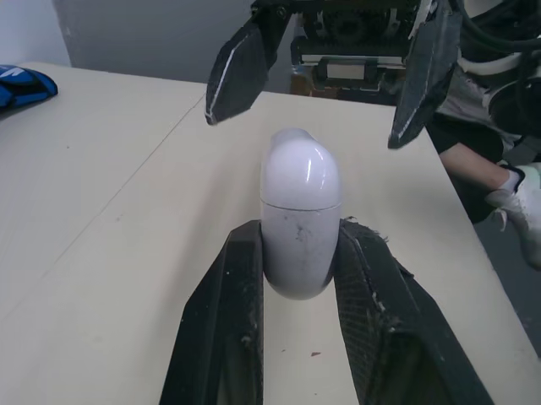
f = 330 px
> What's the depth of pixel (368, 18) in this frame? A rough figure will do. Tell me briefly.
Close to 6 inches.
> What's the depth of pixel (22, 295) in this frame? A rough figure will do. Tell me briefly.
Close to 10 inches.
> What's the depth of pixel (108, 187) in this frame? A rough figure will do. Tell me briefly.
Close to 15 inches.
